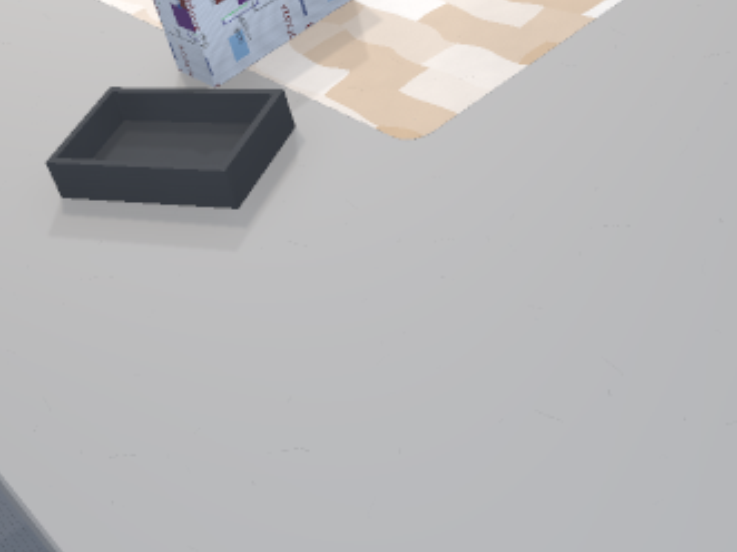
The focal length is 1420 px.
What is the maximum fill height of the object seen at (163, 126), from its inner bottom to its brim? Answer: 22 mm
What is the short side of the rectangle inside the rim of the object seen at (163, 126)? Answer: 70 mm
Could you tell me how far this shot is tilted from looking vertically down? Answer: 52°
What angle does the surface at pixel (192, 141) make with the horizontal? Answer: 0°
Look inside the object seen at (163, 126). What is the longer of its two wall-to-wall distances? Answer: 118 mm
